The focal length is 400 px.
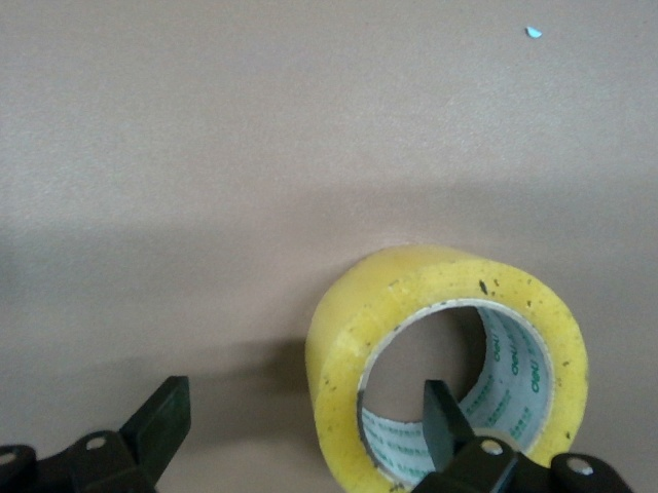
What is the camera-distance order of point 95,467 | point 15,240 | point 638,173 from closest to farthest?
1. point 95,467
2. point 15,240
3. point 638,173

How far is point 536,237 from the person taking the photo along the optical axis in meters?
0.194

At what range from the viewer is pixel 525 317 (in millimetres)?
138

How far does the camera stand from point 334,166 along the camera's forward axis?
176mm

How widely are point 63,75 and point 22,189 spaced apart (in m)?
0.049

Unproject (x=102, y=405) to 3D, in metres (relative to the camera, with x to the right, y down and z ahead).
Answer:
(-0.103, 0.069, 0.177)

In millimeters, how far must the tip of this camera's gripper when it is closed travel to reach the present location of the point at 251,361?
35

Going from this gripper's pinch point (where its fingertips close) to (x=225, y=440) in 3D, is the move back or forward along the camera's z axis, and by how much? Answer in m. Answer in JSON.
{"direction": "forward", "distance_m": 0.023}

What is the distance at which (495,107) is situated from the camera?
0.182 m

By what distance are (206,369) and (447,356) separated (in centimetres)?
11.5

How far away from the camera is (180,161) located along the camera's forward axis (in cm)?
16.7

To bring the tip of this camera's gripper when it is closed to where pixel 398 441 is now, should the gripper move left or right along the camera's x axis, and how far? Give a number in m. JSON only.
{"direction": "right", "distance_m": 0.040}

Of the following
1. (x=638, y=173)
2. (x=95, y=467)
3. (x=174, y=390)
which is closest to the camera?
(x=95, y=467)

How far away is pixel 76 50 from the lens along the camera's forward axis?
15.6cm

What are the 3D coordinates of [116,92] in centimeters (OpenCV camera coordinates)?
(-8.7, -6.4, 16.0)

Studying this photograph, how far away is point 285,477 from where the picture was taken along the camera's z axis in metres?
0.195

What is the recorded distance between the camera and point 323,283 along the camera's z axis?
0.599ft

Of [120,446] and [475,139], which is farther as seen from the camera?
[475,139]

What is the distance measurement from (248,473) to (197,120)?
16.5 centimetres

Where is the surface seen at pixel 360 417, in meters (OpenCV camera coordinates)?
(0.010, 0.056, 0.135)

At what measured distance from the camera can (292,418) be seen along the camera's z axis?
19.0 cm

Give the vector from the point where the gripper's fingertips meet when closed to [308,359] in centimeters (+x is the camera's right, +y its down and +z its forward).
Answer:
(0.1, -1.7, 0.2)

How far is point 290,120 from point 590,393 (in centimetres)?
20.8

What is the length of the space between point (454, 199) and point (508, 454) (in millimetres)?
114

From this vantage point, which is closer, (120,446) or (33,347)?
(120,446)

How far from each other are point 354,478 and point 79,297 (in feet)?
0.439

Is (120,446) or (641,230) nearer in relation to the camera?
(120,446)
